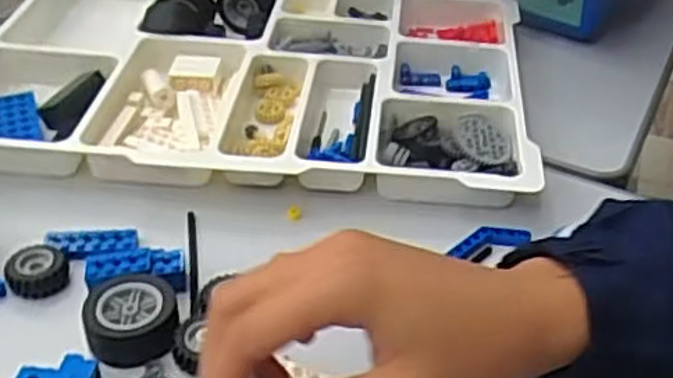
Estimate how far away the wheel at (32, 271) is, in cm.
43.7
